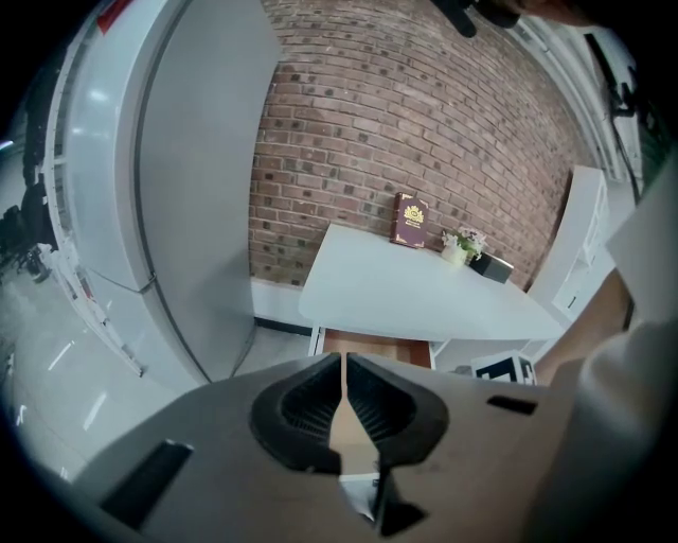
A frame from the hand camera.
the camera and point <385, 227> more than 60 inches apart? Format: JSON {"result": false}
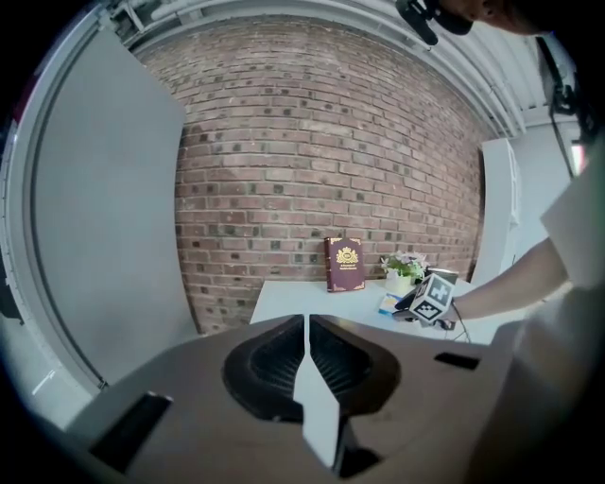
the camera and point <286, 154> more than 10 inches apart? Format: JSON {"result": true}
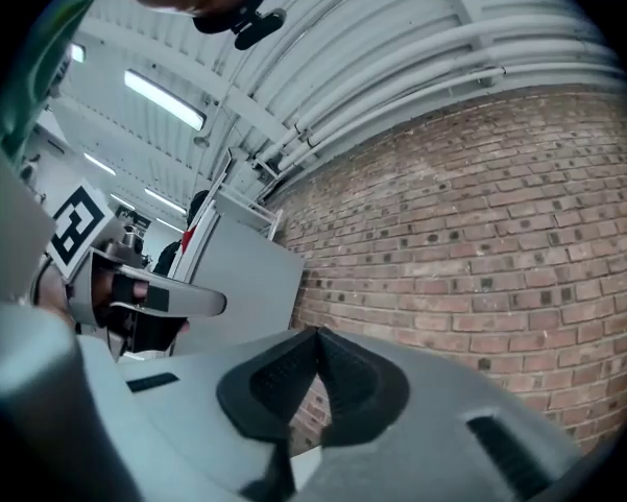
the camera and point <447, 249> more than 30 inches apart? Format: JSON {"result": false}
